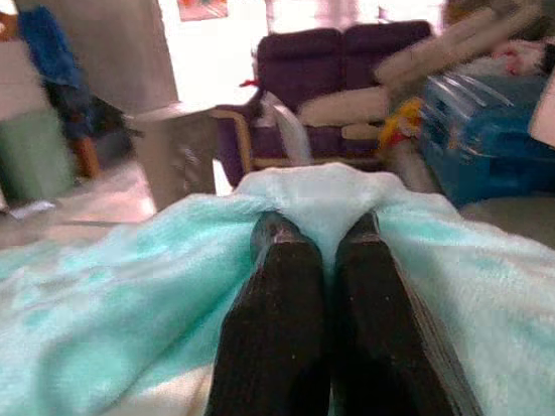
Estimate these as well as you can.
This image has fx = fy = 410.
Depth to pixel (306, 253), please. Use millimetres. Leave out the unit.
74
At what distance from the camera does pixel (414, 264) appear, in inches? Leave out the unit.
4.0
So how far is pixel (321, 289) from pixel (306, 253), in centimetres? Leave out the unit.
0.8
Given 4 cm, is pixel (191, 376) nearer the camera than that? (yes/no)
No.
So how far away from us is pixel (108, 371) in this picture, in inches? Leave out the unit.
3.7
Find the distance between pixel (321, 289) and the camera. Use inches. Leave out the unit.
2.7
